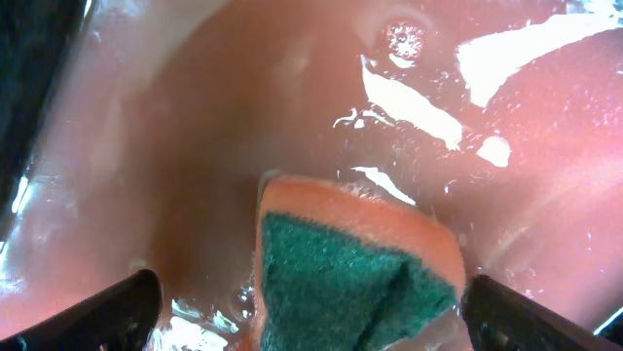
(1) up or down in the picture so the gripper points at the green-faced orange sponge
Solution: up
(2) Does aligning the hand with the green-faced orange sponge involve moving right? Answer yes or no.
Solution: Yes
